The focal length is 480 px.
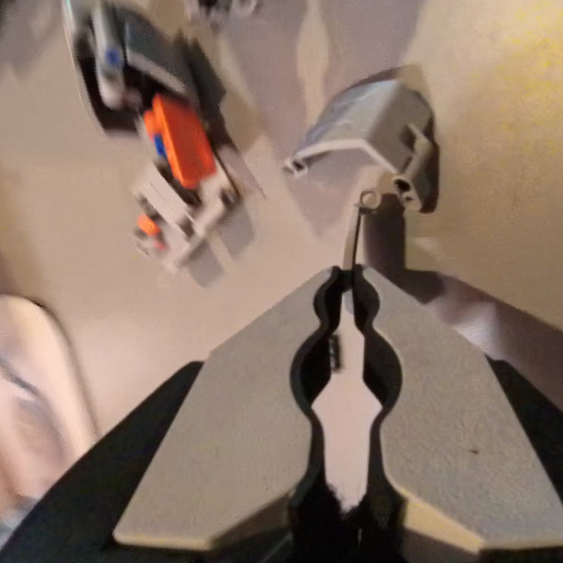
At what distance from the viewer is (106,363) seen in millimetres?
322

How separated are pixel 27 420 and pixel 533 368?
0.396 metres

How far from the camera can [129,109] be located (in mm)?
199

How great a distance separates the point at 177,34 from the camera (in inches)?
8.24

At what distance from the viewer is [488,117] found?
13.5 cm

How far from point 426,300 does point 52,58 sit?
22.8 cm

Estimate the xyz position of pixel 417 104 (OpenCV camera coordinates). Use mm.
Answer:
(43, -52, 143)

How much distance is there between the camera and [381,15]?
0.150 metres

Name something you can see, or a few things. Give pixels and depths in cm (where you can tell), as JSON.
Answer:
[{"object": "tabletop", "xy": [507, 60], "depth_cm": 12.9}, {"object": "grey curved panel", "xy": [369, 133], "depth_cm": 13.6}, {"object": "grey-and-orange brick assembly", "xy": [181, 182]}]

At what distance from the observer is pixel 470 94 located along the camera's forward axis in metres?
0.137

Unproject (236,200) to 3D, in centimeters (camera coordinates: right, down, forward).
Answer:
(-1.6, -3.3, 21.0)

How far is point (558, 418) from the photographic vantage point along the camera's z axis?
0.242 ft

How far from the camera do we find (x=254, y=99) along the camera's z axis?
191 millimetres
